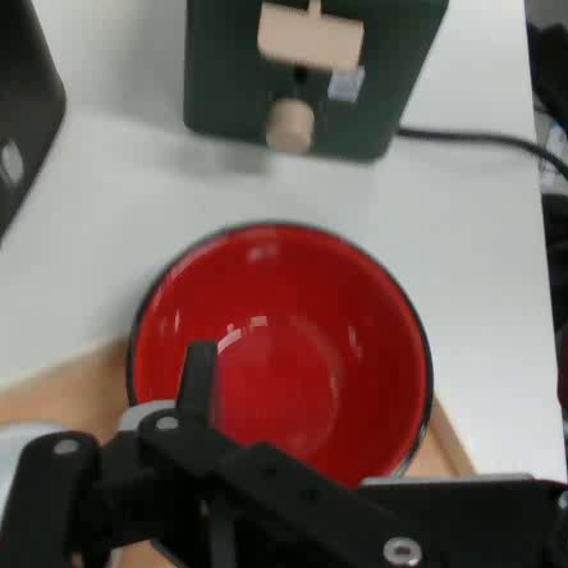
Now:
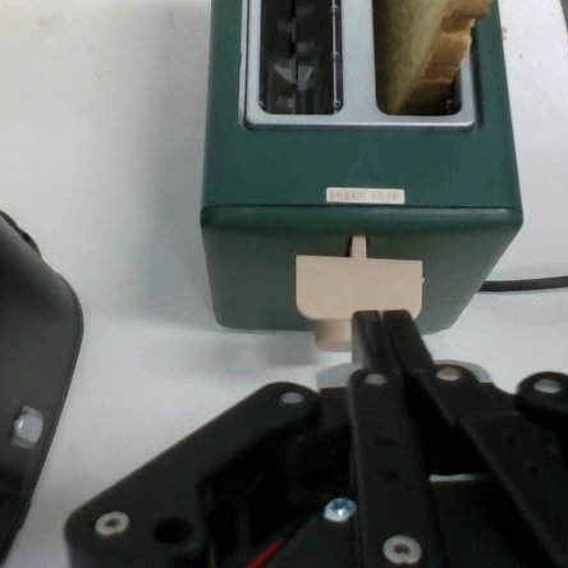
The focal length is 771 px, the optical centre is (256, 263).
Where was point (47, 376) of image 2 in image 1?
[32, 130]
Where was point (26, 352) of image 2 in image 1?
[20, 90]
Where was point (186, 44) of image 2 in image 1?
out of view
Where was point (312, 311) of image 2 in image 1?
[271, 49]
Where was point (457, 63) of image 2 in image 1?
out of view
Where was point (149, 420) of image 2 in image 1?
[113, 195]
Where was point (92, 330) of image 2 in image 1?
[73, 118]
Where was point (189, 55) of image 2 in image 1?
out of view
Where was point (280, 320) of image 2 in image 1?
[239, 123]
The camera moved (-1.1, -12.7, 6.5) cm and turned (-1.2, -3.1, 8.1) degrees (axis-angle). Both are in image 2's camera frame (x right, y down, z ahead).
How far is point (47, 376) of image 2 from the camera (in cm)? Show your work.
Match in image 1: (32, 130)
Lens distortion: small
With the camera's turn undone = (32, 130) rotated by (1.2, 3.1, -8.1) degrees = (58, 145)
Shift in y = 145 - 376 = -231 px
Pixels from centre = 145 - 263 = -118 px
Depth = (focal length × move down - pixels from centre × move ahead) / shift = (771 × (-12.7) - (-118) × 6.5) / (-231) = (-9791.7 - (-767)) / (-231) = -9024.7 / (-231) = 39.1 cm
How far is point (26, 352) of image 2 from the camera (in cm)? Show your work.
Match in image 1: (20, 90)
Lens distortion: small
With the camera's turn undone = (20, 90) rotated by (1.2, 3.1, -8.1) degrees = (41, 108)
Shift in y = 108 - 352 = -244 px
Pixels from centre = 108 - 263 = -155 px
Depth = (focal length × move down - pixels from centre × move ahead) / shift = (771 × (-12.7) - (-155) × 6.5) / (-244) = (-9791.7 - (-1007.5)) / (-244) = -8784.2 / (-244) = 36.0 cm
